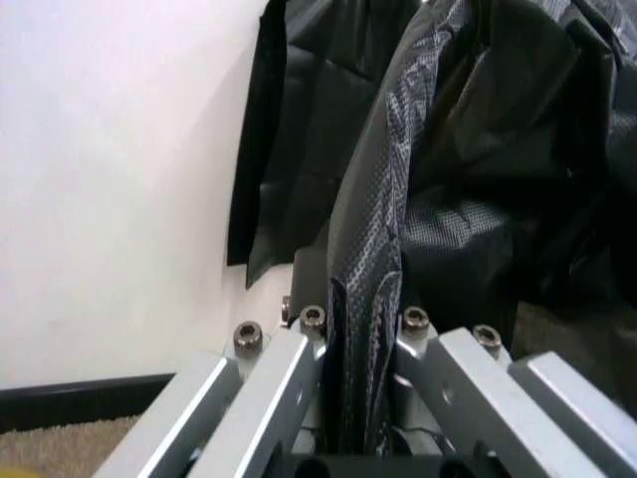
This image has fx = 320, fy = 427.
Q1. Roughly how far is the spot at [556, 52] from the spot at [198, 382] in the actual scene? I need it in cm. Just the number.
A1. 16.7

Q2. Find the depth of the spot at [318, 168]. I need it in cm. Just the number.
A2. 48.3

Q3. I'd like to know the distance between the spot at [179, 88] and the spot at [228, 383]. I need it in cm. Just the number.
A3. 36.6

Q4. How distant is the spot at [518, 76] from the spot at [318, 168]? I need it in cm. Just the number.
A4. 35.4

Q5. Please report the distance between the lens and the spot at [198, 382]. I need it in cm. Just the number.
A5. 7.3

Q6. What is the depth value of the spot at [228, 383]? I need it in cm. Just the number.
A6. 7.9

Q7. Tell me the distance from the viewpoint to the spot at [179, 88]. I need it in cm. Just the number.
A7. 37.6

